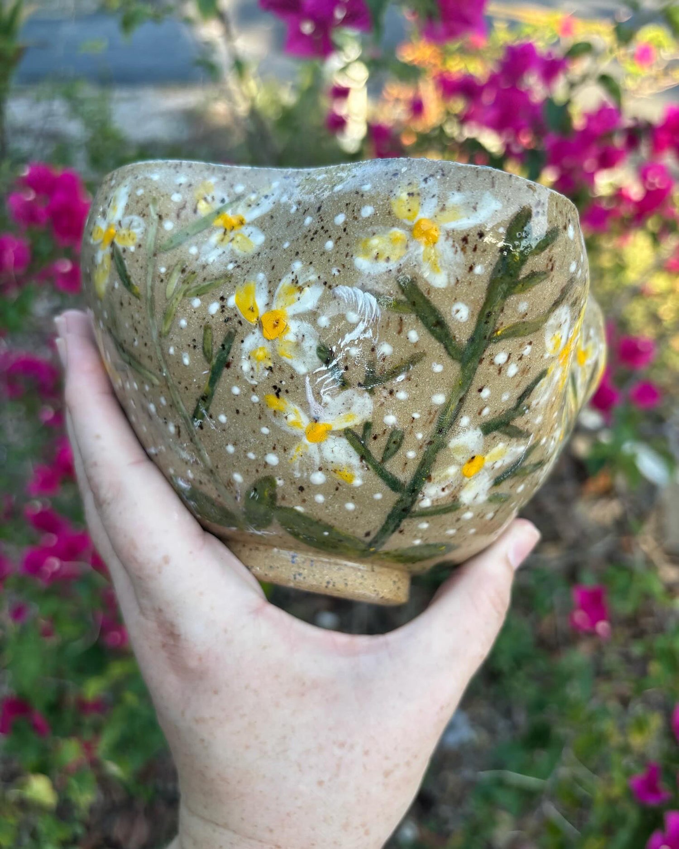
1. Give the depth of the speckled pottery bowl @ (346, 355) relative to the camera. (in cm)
24.9 centimeters
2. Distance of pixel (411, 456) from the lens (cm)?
25.7 centimeters
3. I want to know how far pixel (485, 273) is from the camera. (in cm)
24.3 centimeters
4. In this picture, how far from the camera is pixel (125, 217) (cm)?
27.2 centimeters
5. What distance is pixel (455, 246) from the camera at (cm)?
24.1 centimeters
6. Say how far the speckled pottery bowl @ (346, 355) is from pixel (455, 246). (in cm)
3.7 centimeters
